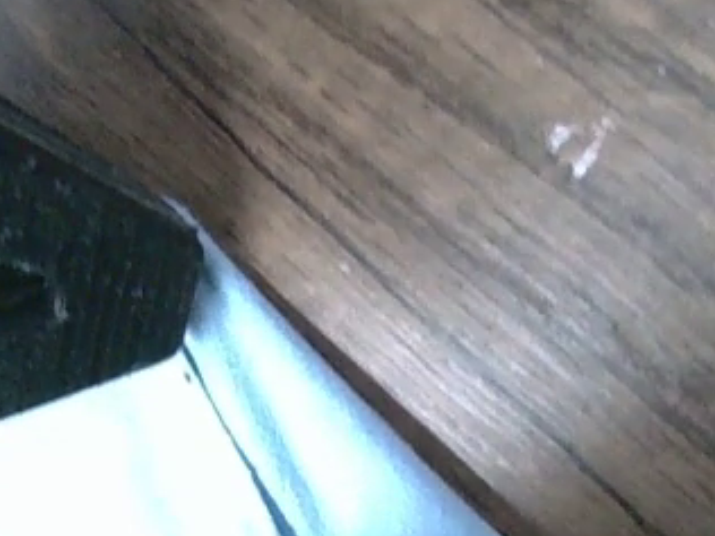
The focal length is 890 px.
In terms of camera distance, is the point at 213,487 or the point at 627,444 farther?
the point at 213,487

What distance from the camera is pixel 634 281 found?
0.256ft

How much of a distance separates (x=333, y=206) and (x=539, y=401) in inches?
1.12

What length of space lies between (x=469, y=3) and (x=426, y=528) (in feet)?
0.17

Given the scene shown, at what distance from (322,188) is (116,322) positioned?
0.083 ft

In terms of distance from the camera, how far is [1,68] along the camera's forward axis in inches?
4.45

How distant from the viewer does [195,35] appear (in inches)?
3.85

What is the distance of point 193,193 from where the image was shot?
100mm

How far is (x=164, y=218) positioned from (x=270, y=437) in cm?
2.6

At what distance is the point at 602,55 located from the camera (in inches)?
3.04

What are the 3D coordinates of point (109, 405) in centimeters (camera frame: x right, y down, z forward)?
(-3.0, 1.7, 10.7)

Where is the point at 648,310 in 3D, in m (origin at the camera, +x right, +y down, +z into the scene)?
(0.025, 0.004, 0.078)

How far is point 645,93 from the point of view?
7.6 centimetres

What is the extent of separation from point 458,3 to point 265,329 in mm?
38

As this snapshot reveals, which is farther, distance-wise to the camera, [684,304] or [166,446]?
[166,446]

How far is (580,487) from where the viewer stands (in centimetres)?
8.2

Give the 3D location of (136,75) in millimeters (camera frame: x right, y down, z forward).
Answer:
(-25, -22, 102)

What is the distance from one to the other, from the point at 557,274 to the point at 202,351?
1.59 inches

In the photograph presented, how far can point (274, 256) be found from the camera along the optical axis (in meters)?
0.10

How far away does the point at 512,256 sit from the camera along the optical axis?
83mm
